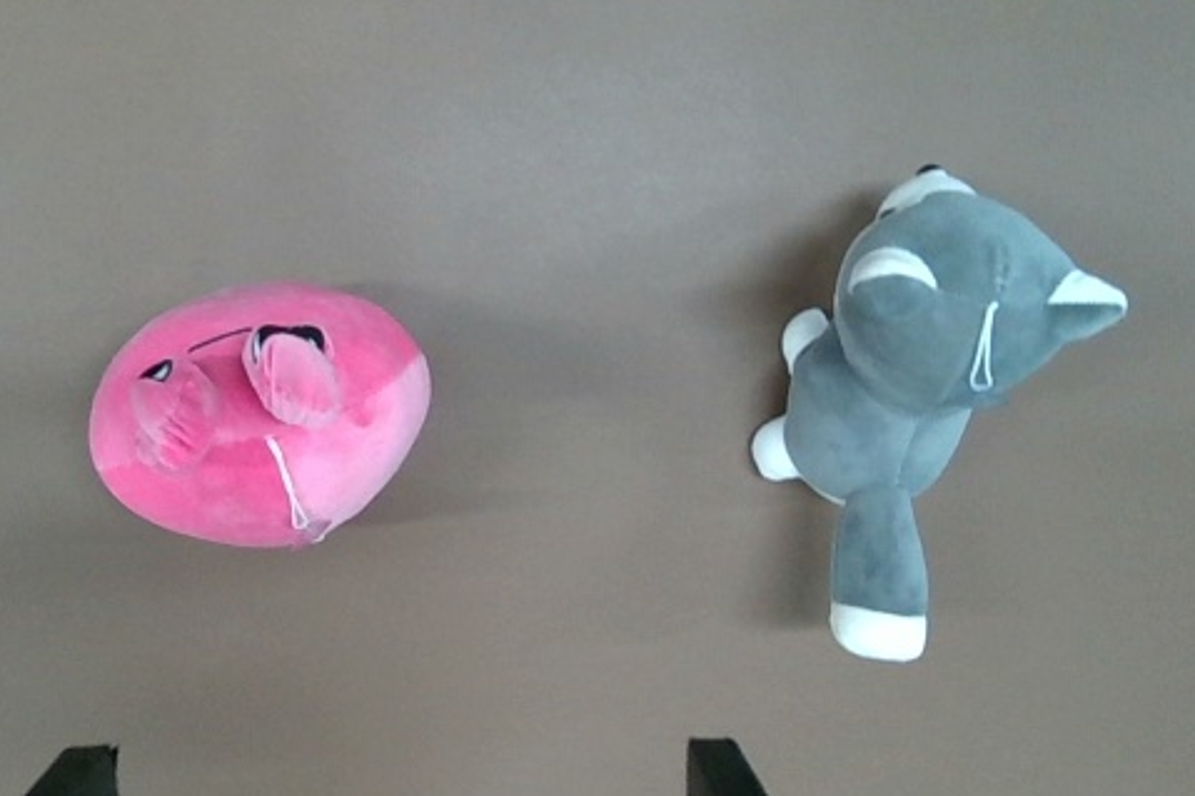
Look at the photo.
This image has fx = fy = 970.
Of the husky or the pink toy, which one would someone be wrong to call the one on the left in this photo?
the husky
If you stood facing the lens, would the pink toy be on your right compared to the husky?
yes
